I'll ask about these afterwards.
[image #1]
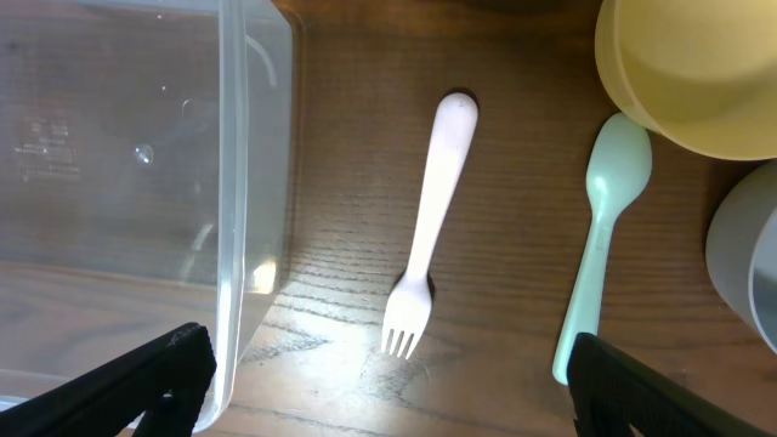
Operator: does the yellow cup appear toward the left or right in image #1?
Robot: Right.
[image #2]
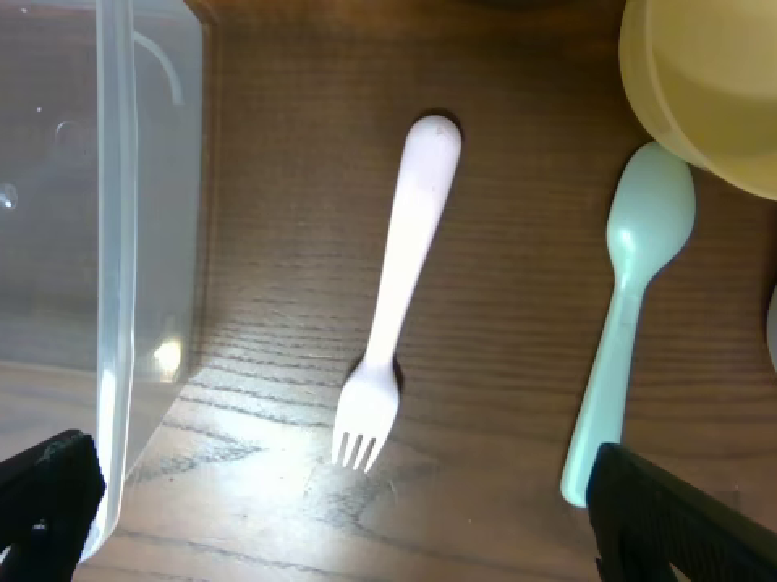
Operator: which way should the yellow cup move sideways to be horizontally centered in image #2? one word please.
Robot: Left.
